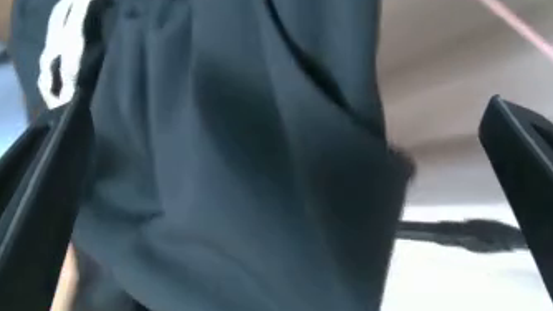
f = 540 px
Which lies at a shorter distance from the camera: point (x=406, y=305) or point (x=444, y=57)? Point (x=444, y=57) is nearer.
Does the camera see point (x=547, y=5) from a shorter distance than point (x=499, y=300)? yes
What's the camera's distance to point (x=393, y=96)? 945 mm from the camera.
Tell me the distance from the viewpoint to point (x=533, y=60). About 658 mm from the camera.
What's the z-distance of point (x=547, y=40) from the camera? It's about 638 mm away.
How long would a straight line from point (x=393, y=96) to point (x=547, y=40) be? Best guess: 329 mm.
